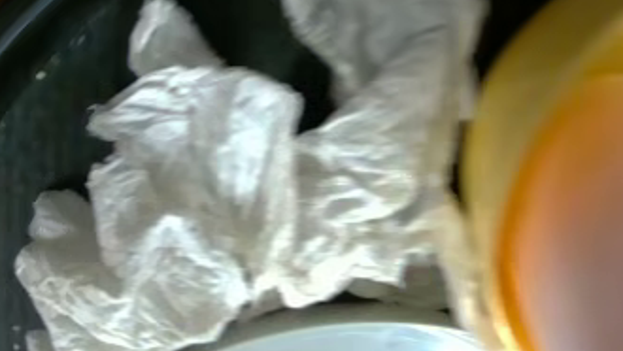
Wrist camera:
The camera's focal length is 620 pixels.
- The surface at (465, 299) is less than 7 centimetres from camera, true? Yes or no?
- No
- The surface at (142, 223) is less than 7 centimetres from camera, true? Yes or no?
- No
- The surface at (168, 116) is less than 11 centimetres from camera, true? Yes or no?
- No
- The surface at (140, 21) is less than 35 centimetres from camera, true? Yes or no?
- Yes
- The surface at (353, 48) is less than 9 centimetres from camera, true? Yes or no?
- No
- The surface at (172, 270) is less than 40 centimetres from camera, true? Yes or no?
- Yes
